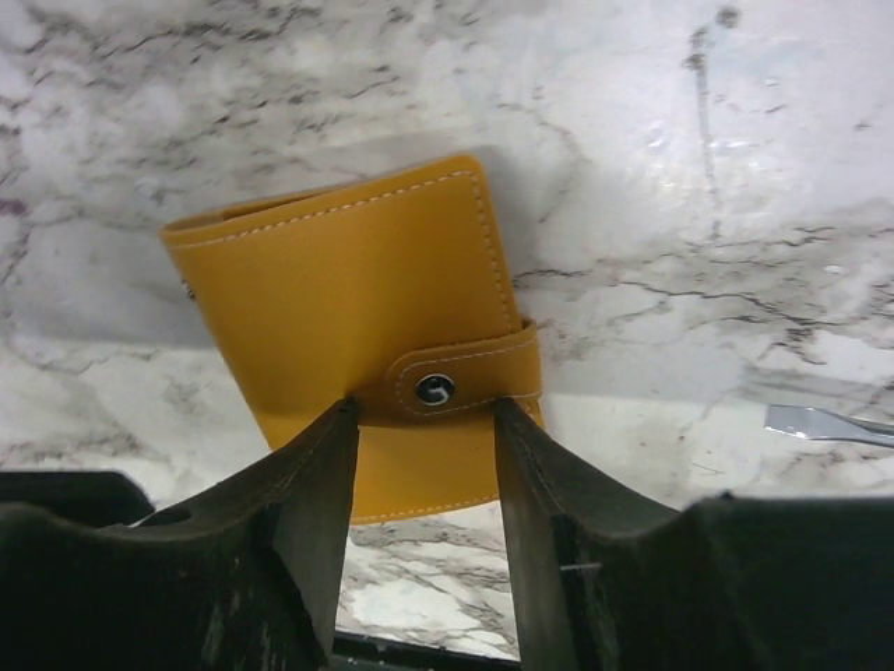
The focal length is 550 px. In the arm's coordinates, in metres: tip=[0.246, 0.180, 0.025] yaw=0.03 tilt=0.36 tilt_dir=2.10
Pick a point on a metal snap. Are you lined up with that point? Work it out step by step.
Metal snap: pixel (436, 387)
Going straight down, the gripper lands at: (429, 411)
Offset right in the image: about 0.002 m
Offset up in the image: about 0.008 m
Image right, in the arm's axes = (cos(yaw), sin(yaw)) = (cos(0.03), sin(0.03)) = (1.000, 0.030)
Image up, in the arm's axes = (-sin(yaw), cos(yaw)) = (-0.030, 1.000)
Move = offset right * image right + offset up * image up = 0.002 * (1.000, 0.030) + 0.008 * (-0.030, 1.000) = (0.002, 0.008) m
Goal = tip + move = (0.246, 0.180) + (0.002, 0.008) = (0.248, 0.188) m
Distance to move = sqrt(0.002^2 + 0.008^2) = 0.008 m
Lined up (within 0.02 m)? 0.008 < 0.02, so yes
